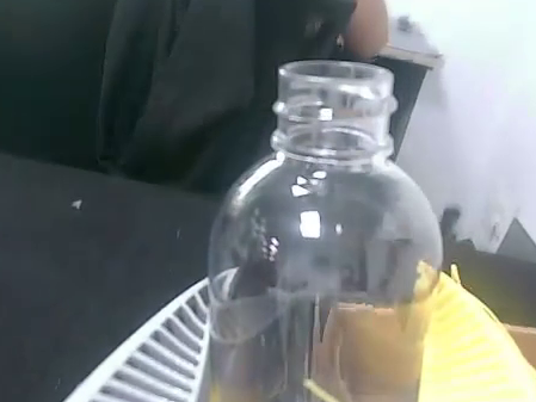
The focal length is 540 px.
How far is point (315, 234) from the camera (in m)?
0.091
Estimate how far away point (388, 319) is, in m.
0.094
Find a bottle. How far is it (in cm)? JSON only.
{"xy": [327, 248], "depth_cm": 9.0}
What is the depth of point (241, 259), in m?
0.095
